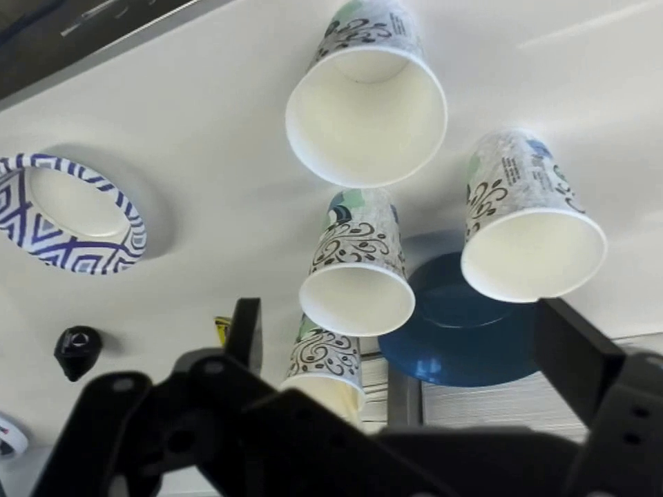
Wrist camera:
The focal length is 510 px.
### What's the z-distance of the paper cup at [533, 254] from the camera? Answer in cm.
It's about 35.9 cm away.

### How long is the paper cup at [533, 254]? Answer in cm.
It's 12.2 cm long.

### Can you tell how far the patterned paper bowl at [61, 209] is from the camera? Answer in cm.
53.5 cm from the camera.

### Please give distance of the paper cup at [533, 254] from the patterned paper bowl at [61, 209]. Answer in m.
I get 0.457 m.

